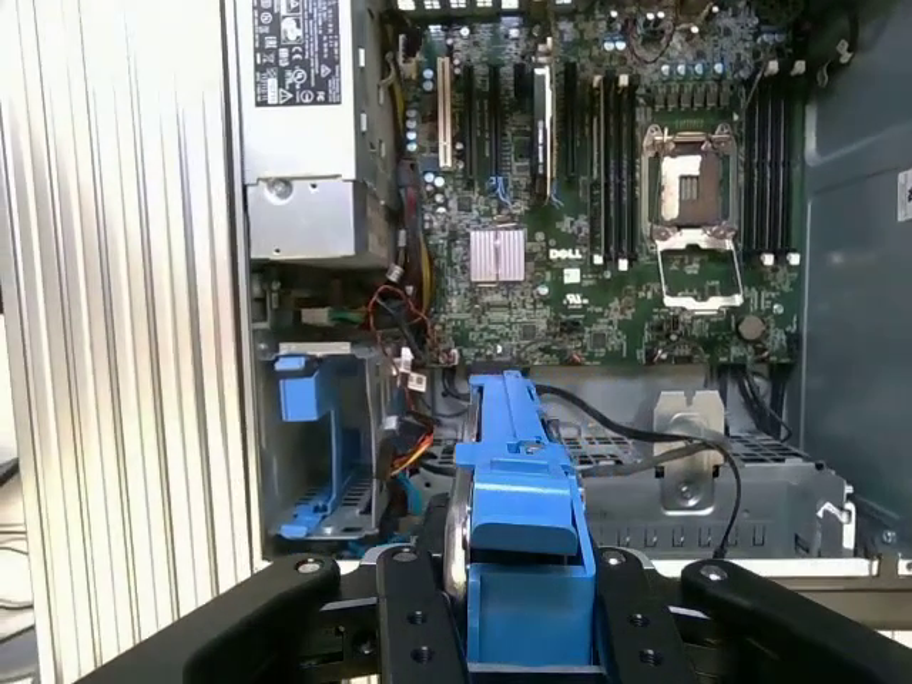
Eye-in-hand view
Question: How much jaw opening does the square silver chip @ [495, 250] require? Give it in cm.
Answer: 4.5 centimetres

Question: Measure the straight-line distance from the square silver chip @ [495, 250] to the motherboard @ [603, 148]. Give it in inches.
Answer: 4.7 inches

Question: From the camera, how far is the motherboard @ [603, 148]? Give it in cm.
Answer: 45.2 centimetres

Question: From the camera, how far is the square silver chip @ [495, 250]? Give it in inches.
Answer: 18.1 inches

